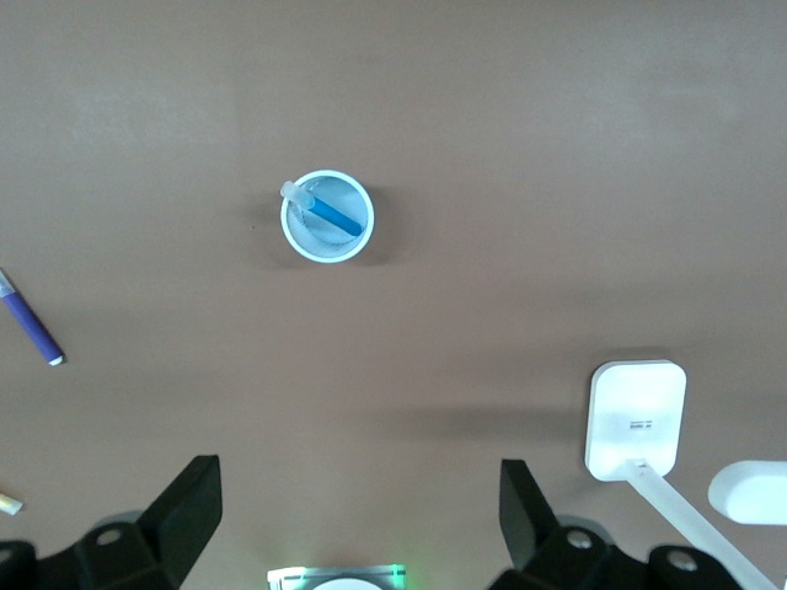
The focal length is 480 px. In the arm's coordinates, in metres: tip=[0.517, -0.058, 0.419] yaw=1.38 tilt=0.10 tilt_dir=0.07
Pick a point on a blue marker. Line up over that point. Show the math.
Blue marker: pixel (328, 214)
Going straight down, the gripper lands at: (375, 274)
Gap right in the picture ≈ -0.047 m
Gap up in the picture ≈ 0.073 m
Picture right, in the arm's axes = (cos(yaw), sin(yaw)) = (cos(1.38), sin(1.38)) = (0.190, 0.982)
Picture up, in the arm's axes = (-sin(yaw), cos(yaw)) = (-0.982, 0.190)
Move = gap right × picture right + gap up × picture up = -0.047 × (0.190, 0.982) + 0.073 × (-0.982, 0.190) = (-0.081, -0.032) m
New position = tip + move = (0.517, -0.058) + (-0.081, -0.032) = (0.436, -0.090) m
Length of the move = √((-0.081)² + (-0.032)²) = 0.087 m
Lined up before the move (within 0.02 m)? 0.087 ≥ 0.02, so no
